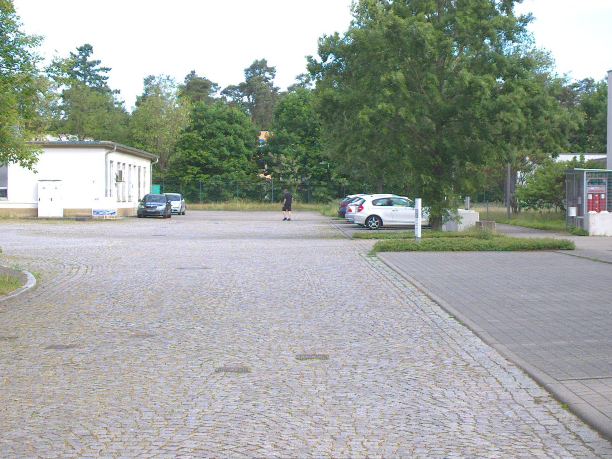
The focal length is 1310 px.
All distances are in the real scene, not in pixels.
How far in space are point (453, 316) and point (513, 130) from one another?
2620 centimetres

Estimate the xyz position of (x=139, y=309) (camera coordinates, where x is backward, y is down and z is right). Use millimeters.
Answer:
(-17776, 1075, -2253)

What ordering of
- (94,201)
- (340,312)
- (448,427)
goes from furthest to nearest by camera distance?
(94,201) > (340,312) > (448,427)

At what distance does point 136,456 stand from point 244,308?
33.1 feet

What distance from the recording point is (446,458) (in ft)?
26.0

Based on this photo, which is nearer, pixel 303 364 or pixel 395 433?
pixel 395 433

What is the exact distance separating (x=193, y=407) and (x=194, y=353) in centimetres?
303

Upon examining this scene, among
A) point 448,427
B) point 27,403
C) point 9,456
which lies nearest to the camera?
point 9,456

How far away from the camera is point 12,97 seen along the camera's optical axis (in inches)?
635

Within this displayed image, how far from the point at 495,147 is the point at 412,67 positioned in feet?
12.9

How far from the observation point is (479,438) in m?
8.74

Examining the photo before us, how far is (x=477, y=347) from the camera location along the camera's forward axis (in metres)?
13.9

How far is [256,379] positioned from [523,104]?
105 feet

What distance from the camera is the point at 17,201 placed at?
72390 mm

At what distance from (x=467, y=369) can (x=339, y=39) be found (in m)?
34.1

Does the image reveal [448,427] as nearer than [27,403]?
Yes

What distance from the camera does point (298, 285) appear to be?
73.4ft

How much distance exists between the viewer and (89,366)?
468 inches

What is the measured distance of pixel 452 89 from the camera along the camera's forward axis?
4483cm

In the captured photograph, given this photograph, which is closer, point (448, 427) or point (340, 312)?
point (448, 427)

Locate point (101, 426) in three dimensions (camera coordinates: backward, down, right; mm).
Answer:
(-8956, 1335, -1393)

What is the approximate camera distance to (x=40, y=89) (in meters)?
16.6

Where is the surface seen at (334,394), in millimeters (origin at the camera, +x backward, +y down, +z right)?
(-10488, 1312, 232)
